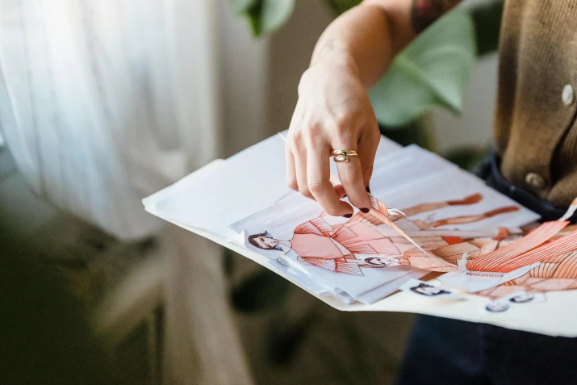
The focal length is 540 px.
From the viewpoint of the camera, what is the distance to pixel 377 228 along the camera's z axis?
498mm

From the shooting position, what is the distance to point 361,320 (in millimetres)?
1433

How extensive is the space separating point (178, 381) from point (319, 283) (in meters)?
0.52

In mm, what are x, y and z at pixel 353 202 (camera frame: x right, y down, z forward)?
(54, 9, 455)

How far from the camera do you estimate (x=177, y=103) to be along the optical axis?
868 millimetres

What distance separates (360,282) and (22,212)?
332mm

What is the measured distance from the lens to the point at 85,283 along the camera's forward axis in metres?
0.62

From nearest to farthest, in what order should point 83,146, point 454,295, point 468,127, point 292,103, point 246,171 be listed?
point 454,295 < point 246,171 < point 83,146 < point 292,103 < point 468,127

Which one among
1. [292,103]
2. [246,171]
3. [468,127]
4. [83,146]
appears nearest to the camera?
[246,171]

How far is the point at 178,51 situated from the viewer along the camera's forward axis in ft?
2.73

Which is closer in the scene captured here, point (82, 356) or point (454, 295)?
point (454, 295)

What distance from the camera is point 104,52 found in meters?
0.66

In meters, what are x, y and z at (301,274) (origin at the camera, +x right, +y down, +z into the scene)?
(0.01, 0.07, 0.44)

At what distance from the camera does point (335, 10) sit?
2.91 ft

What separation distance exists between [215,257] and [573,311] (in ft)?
2.16

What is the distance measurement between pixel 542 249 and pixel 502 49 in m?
0.26

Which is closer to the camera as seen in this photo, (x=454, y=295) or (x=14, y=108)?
(x=454, y=295)

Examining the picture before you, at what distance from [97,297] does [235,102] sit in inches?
21.6

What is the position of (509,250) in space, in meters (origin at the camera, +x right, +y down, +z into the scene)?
(0.20, 0.05, 0.48)

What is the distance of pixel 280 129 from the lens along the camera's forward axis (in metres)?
1.20

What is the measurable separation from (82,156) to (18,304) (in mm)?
218

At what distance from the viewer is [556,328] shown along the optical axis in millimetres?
354

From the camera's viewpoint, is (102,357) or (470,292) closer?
(470,292)
